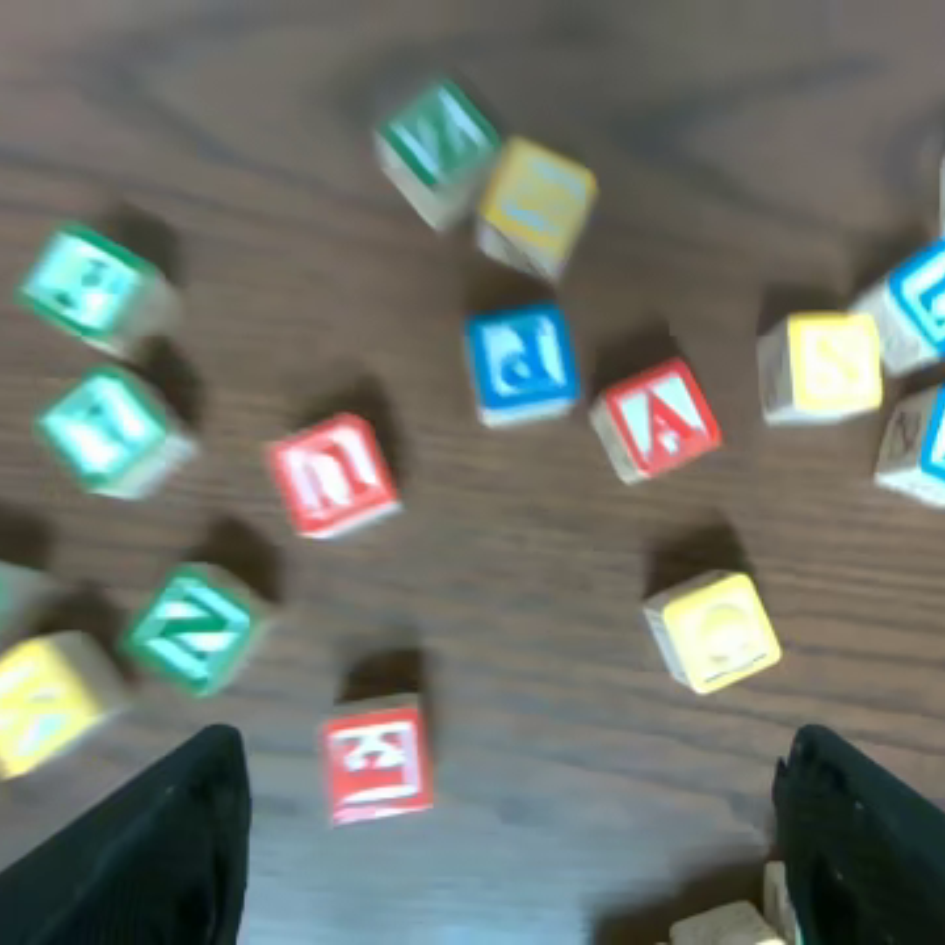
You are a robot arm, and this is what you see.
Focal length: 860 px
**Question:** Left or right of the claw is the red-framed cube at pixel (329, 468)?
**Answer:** left

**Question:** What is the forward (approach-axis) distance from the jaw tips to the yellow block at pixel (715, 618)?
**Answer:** 148mm

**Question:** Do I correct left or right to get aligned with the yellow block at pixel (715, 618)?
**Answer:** right

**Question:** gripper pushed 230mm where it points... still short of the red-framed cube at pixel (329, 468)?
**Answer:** no

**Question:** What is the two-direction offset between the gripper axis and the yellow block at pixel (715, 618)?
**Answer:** 65mm right / 85mm down

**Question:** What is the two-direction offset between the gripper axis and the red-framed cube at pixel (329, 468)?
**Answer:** 54mm left / 42mm down

